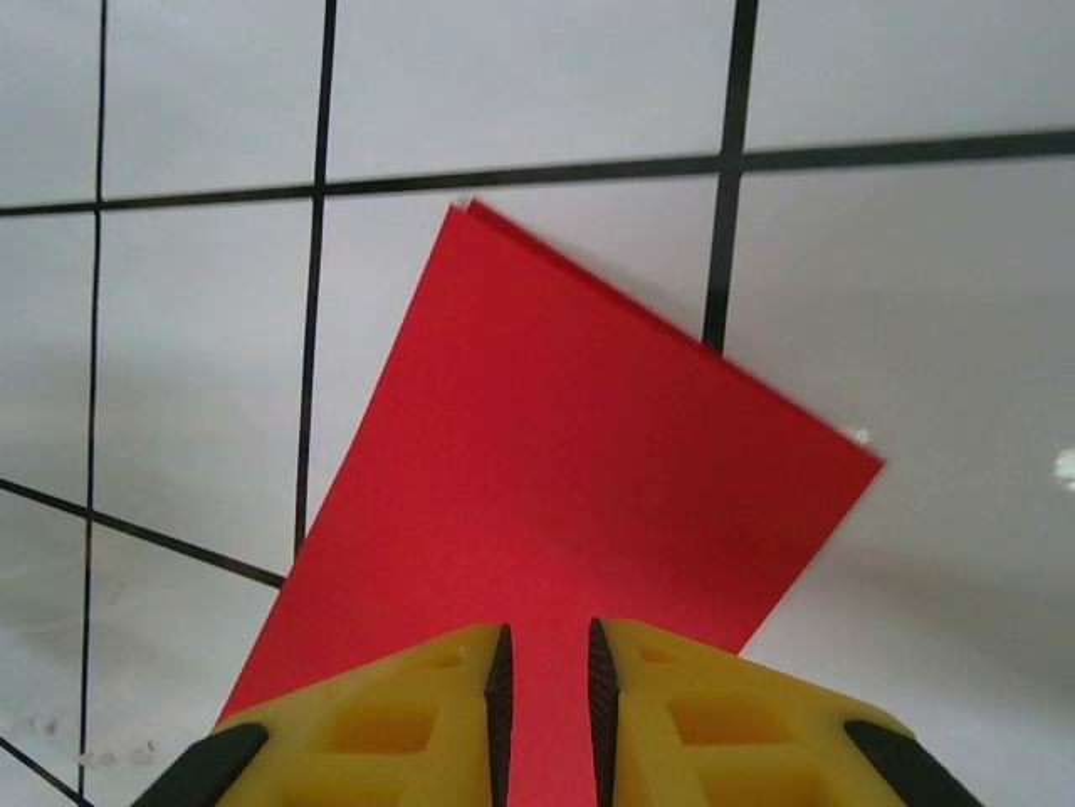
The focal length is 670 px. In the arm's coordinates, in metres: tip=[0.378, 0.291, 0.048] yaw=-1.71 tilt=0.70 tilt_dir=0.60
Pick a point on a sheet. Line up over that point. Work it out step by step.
Sheet: pixel (571, 456)
Where the gripper would land: (643, 598)
Error right in the picture ≈ -0.014 m
Error up in the picture ≈ 0.026 m
Picture right, in the arm's axes = (cos(yaw), sin(yaw)) = (cos(-1.71), sin(-1.71)) = (-0.139, -0.990)
Picture up, in the arm's axes = (-sin(yaw), cos(yaw)) = (0.990, -0.139)
Move = error right × picture right + error up × picture up = -0.014 × (-0.139, -0.990) + 0.026 × (0.990, -0.139) = (0.028, 0.010) m
Target = tip + move = (0.378, 0.291) + (0.028, 0.010) = (0.406, 0.301) m
Distance to move = √(0.028² + 0.010²) = 0.030 m
Already lined up (within 0.02 m)? 0.030 ≥ 0.02, so no
